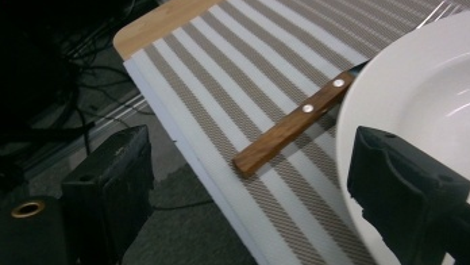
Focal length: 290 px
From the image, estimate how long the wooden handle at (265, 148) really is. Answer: 0.097 metres
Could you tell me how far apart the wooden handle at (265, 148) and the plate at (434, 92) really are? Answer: 0.106 metres
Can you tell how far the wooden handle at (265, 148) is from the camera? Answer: 0.191 metres
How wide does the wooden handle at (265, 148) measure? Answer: 0.014 metres
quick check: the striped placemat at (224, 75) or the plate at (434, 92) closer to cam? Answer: The plate
